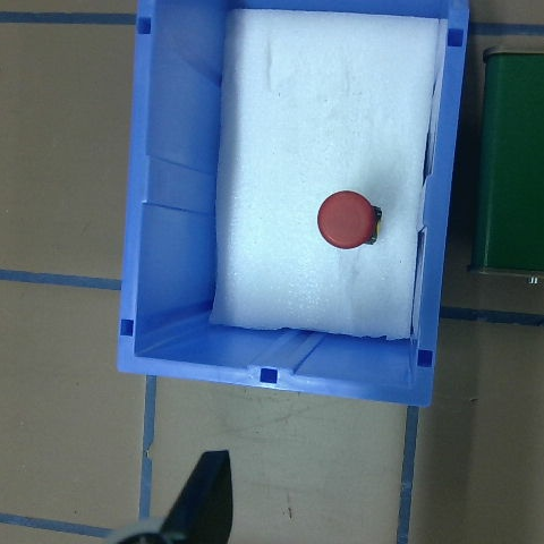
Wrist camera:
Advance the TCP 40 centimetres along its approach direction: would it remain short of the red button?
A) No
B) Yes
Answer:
A) No
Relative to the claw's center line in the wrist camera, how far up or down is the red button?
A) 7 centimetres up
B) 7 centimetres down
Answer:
A) 7 centimetres up
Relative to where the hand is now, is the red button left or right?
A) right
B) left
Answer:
B) left
